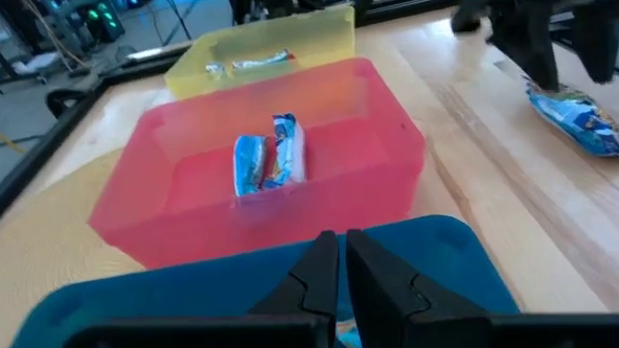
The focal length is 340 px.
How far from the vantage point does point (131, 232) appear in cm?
24.2

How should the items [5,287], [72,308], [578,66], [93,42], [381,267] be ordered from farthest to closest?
1. [93,42]
2. [578,66]
3. [5,287]
4. [72,308]
5. [381,267]

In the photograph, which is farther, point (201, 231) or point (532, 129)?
point (532, 129)

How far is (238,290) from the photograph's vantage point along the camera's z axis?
20.7 cm

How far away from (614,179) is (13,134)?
138.09 inches

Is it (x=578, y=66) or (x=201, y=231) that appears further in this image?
(x=578, y=66)

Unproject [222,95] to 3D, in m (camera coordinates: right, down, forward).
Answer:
(-0.096, -0.086, 0.374)

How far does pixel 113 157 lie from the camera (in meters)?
0.448

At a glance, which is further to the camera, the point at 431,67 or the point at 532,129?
the point at 431,67

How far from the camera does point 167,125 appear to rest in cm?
38.2

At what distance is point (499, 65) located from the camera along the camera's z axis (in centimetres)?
43.9

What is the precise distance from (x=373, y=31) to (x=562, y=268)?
50.1cm

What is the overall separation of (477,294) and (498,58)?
397mm

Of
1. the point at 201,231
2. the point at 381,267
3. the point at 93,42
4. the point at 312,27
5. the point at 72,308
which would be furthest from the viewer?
the point at 93,42

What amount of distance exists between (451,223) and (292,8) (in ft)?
1.947

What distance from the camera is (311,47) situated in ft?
1.794

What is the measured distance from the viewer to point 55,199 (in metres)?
0.399

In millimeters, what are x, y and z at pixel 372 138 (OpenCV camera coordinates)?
(67, -38, 363)

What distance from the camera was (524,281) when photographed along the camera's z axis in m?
0.220

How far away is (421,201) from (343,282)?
0.374 feet

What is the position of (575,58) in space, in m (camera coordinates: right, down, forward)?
(0.326, -0.142, 0.416)

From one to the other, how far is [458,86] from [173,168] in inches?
14.05

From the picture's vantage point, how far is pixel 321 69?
36.8 centimetres
